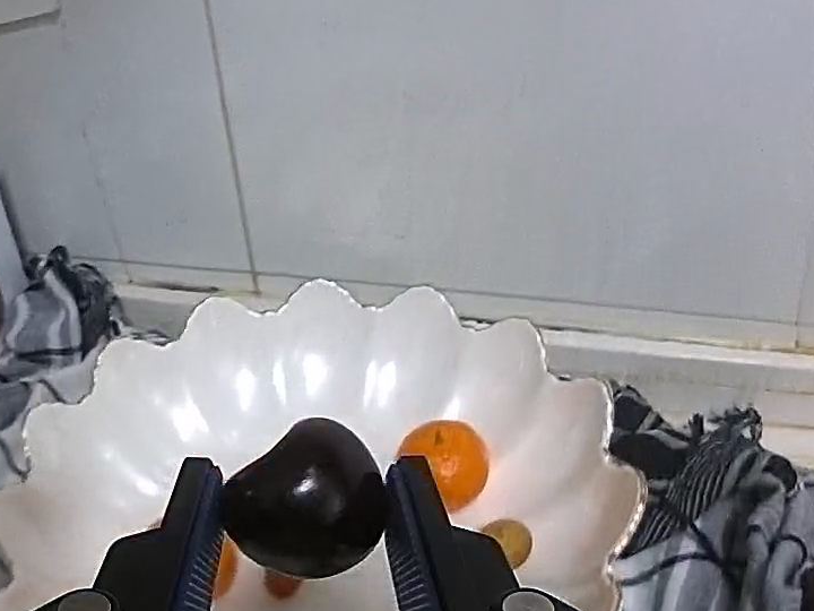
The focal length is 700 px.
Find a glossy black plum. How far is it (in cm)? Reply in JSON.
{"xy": [308, 508], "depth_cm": 11.3}
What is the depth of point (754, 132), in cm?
28.8
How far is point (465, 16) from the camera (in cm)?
31.8
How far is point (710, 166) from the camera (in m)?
0.31
